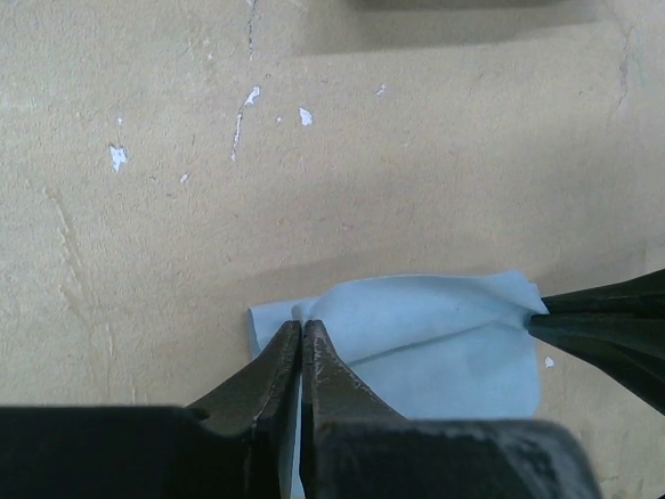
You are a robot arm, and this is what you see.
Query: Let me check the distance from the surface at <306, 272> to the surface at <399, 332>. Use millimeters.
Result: Roughly 46 mm.
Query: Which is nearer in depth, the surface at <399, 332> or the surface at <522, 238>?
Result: The surface at <399, 332>.
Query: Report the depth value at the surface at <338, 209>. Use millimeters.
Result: Roughly 181 mm.
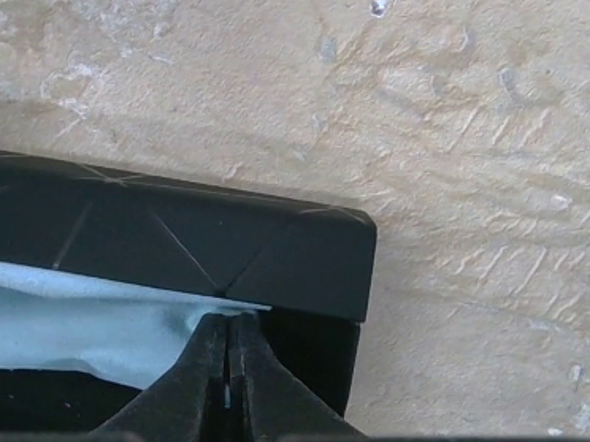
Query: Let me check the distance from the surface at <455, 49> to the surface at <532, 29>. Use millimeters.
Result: Roughly 16 mm.
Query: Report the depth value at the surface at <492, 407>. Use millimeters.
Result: Roughly 156 mm.
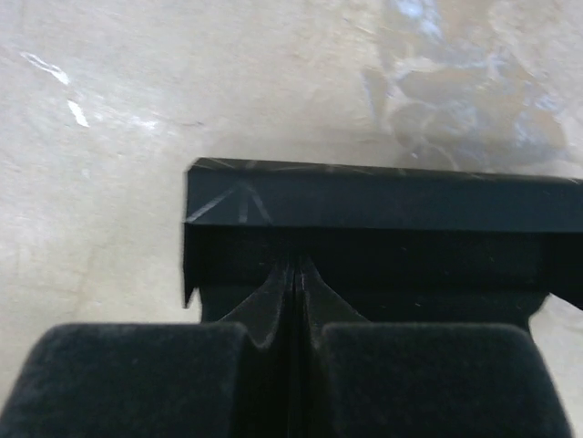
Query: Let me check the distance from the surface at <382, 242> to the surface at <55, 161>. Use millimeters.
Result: Roughly 139 mm.
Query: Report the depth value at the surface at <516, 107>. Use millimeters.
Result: Roughly 153 mm.
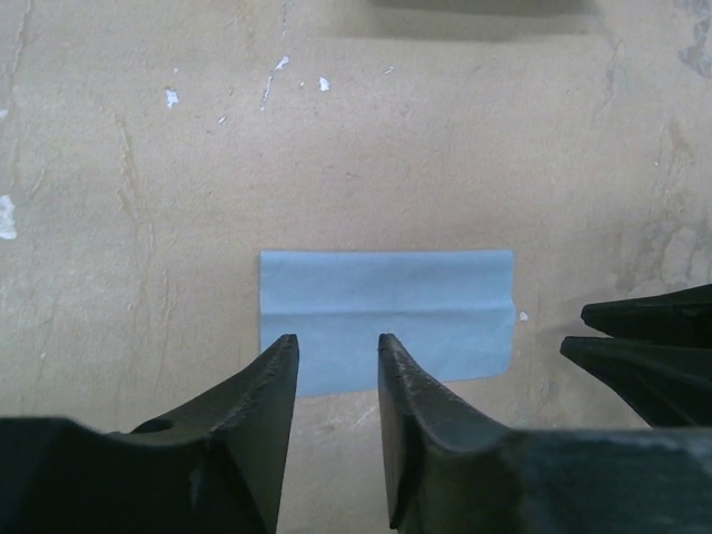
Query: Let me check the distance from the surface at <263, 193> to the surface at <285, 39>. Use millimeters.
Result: Roughly 77 mm.
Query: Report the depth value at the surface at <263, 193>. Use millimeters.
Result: Roughly 203 mm.
